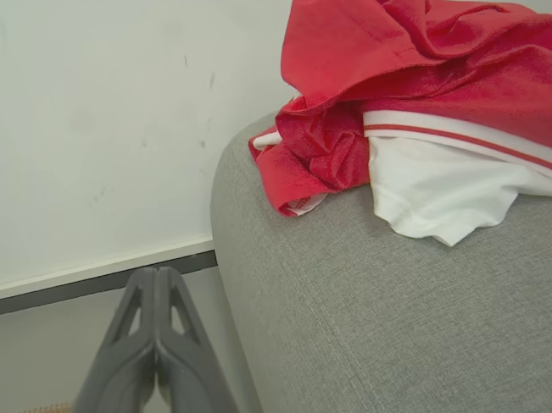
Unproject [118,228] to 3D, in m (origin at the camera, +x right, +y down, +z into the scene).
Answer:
(-0.278, 0.036, 0.698)

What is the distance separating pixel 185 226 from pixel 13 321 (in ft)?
1.311

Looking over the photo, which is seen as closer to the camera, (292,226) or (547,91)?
(547,91)

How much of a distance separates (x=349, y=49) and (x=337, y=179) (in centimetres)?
9.1

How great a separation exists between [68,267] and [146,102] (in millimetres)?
339

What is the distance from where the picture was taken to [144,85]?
0.605 m

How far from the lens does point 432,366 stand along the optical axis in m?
0.226

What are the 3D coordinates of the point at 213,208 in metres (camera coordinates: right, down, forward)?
(-0.084, 0.002, 0.555)

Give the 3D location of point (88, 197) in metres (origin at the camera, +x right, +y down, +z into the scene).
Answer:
(-0.312, -0.020, 0.655)

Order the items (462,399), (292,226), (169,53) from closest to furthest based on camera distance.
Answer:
(462,399) < (292,226) < (169,53)

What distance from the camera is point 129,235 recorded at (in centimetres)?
71.1

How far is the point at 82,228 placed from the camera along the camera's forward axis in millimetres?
676

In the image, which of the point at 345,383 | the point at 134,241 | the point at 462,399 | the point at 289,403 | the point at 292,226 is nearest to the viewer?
the point at 462,399

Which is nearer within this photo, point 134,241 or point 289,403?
point 289,403

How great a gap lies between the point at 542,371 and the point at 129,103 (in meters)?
0.574

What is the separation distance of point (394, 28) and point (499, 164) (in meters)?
0.112

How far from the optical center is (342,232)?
0.321 m

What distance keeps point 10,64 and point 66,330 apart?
17.90 inches

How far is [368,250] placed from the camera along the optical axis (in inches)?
11.76

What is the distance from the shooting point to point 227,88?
25.40 inches

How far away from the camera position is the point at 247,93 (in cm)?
65.8

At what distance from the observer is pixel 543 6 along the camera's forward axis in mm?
719

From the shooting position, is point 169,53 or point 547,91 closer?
point 547,91
